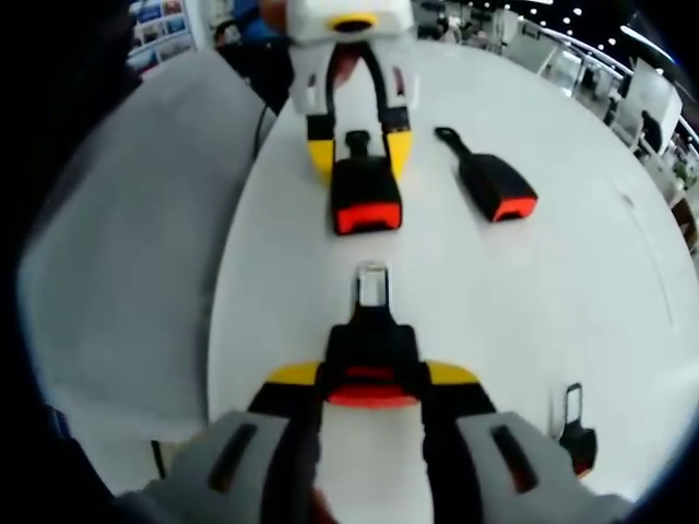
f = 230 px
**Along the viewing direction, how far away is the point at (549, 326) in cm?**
12 centimeters.

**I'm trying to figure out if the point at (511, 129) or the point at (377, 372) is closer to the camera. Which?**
The point at (377, 372).

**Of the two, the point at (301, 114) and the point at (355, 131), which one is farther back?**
The point at (355, 131).

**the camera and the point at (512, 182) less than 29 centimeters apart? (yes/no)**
Yes.

